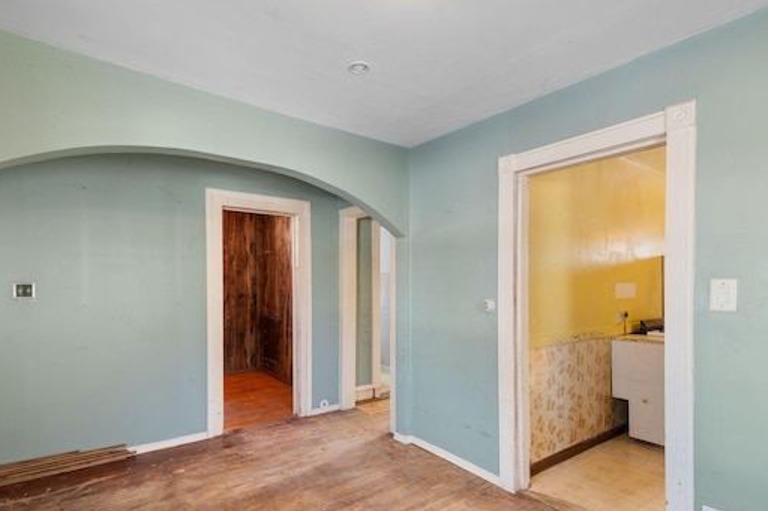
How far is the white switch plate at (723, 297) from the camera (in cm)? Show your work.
Opposite edges: (723, 278), (723, 312)
Physical span ≈ 14.6 cm
Apparent span = 312 - 278 = 34 px
Focal length ≈ 390 px
Distance from the camera = focal length · physical span / apparent span = 390 · 14.6 / 34 = 167.5 cm
